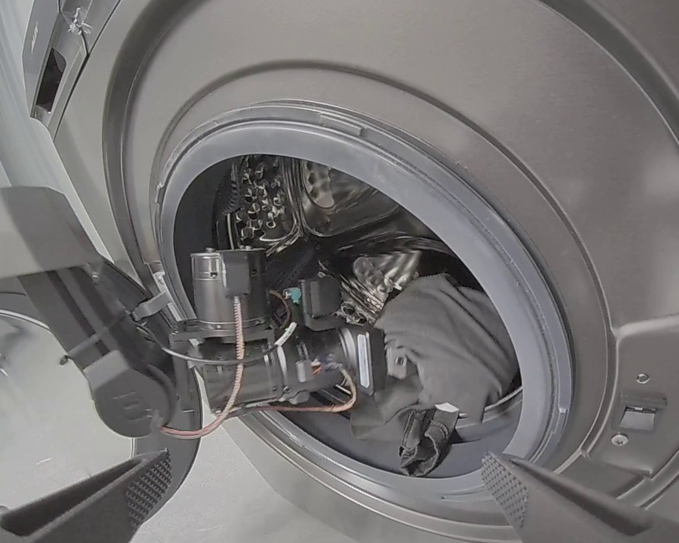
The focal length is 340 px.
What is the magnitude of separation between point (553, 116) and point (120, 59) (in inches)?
9.00

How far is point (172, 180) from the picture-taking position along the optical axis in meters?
0.21

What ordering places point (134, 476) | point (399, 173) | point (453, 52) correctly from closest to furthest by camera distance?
point (134, 476) → point (453, 52) → point (399, 173)

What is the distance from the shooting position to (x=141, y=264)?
0.33 metres

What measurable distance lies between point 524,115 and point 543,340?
86 millimetres

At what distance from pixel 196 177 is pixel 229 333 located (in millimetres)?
106

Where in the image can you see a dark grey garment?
(449,342)

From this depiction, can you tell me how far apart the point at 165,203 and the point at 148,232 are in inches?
3.15

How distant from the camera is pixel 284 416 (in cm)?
34.6

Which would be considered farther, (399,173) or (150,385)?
(150,385)

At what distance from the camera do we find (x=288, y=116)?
137mm

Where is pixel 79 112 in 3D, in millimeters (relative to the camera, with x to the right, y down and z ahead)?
(-219, -140, 225)

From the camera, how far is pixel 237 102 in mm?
154

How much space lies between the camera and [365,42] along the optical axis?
10.7 cm

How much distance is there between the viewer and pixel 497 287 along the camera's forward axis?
126mm

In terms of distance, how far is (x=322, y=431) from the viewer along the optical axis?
13.29 inches

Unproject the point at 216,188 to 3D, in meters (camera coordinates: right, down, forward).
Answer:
(-0.100, -0.069, 0.261)

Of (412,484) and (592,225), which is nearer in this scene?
(592,225)
